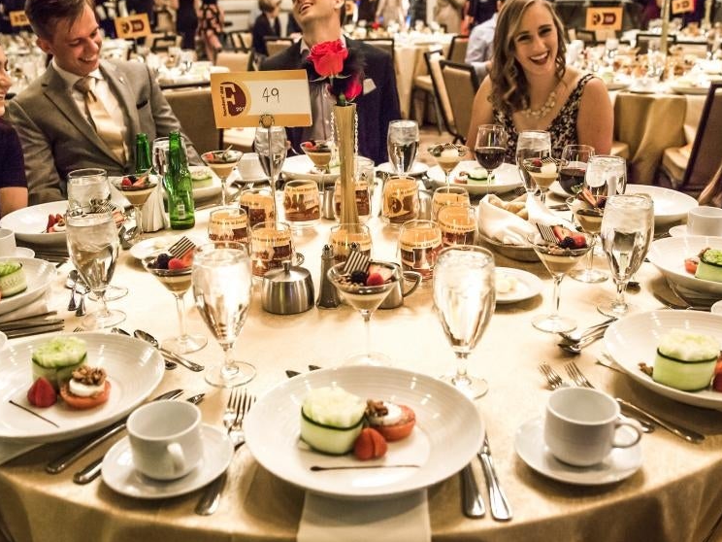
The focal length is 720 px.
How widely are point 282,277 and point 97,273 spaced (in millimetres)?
360

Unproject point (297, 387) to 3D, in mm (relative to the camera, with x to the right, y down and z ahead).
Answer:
(-96, 175, 1087)

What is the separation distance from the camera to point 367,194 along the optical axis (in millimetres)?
1997

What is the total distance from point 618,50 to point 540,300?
607cm

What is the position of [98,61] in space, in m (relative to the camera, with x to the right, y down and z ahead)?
(-1.02, -0.81, 2.83)

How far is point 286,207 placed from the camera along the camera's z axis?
198 centimetres

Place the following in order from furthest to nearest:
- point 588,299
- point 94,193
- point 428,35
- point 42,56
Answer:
1. point 428,35
2. point 42,56
3. point 94,193
4. point 588,299

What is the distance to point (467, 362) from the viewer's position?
4.17 feet

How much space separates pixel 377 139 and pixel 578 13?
1183 cm

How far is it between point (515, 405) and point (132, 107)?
232 centimetres

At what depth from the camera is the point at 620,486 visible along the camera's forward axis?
3.10 feet

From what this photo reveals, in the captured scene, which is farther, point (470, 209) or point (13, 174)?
point (13, 174)

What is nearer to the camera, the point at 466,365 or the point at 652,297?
the point at 466,365

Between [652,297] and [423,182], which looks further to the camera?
[423,182]

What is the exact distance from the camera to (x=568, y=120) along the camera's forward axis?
2.95 meters

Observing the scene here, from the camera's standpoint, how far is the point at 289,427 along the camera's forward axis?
103 cm

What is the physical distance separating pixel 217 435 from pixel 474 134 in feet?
7.85

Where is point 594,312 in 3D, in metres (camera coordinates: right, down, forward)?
(0.48, 0.09, 1.48)

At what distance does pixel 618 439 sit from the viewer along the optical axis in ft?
3.35

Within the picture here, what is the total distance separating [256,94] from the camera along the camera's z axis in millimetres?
1774

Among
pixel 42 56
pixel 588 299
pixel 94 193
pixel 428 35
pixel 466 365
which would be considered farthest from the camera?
pixel 428 35

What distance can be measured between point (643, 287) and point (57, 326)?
1.24m

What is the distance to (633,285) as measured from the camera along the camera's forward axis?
1.60 meters
